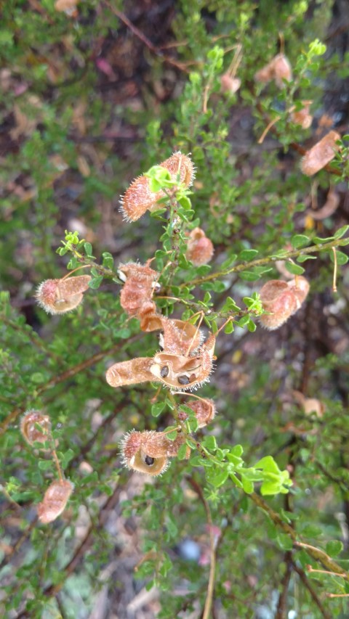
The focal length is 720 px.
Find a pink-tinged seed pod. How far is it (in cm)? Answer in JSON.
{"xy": [150, 198], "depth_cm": 20.7}
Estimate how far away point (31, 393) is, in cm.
26.0
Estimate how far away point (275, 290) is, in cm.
24.2
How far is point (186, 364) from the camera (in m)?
0.21
